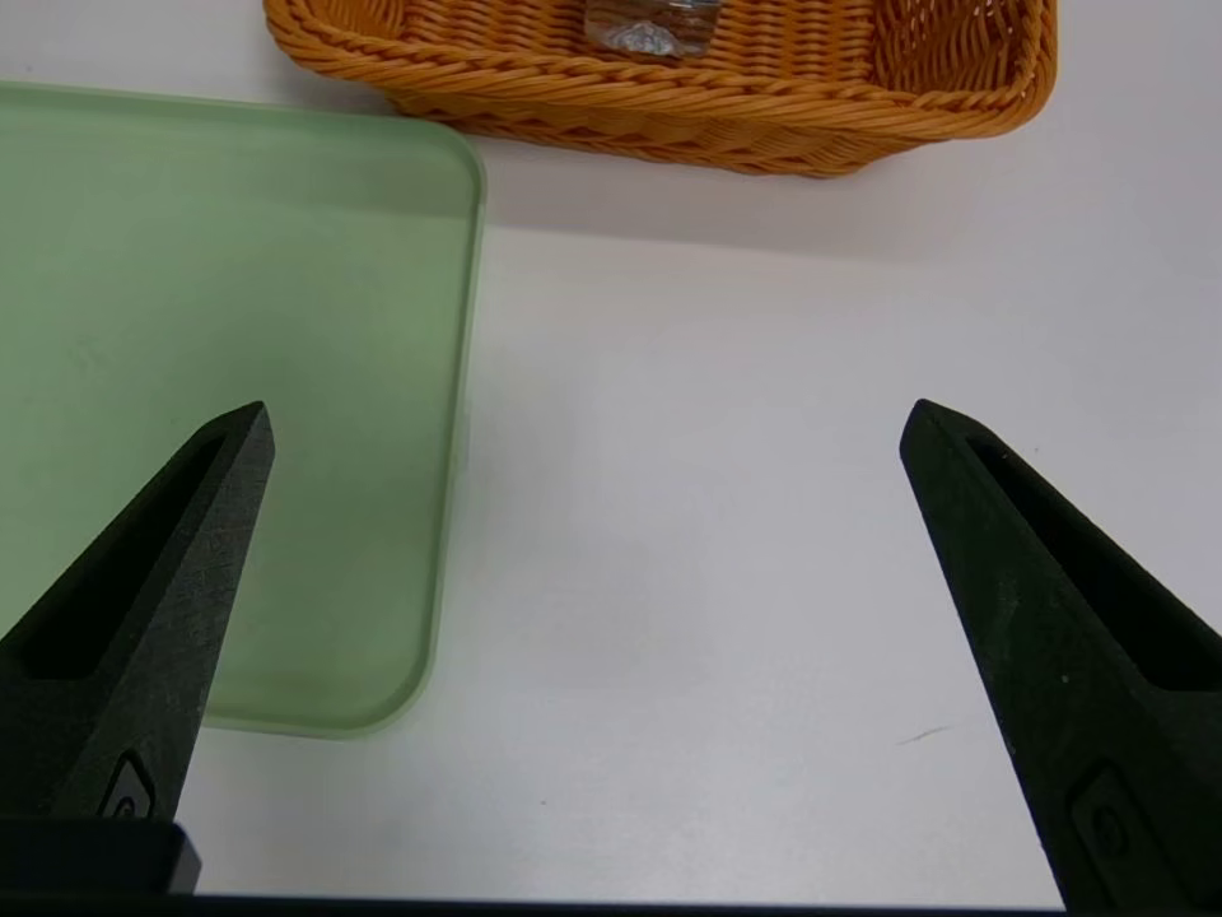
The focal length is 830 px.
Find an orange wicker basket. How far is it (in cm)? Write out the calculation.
Position in the image: (542, 93)
Edges: (378, 87), (1050, 87)
Size in the image = 1050 - 378 = 672 px
Physical size ≈ 24.5 cm
Distance from the camera = focal length · physical size / size in the image = 830 · 24.5 / 672 = 30.3 cm
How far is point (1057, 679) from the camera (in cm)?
8.2
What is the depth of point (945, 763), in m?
0.324
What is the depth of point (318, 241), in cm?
37.1
